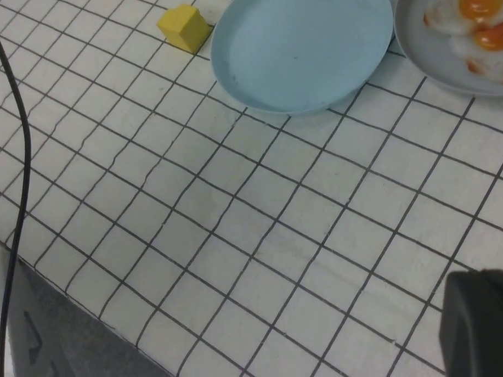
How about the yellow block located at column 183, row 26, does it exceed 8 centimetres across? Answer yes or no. No
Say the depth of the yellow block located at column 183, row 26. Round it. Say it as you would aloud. Fifty-two centimetres
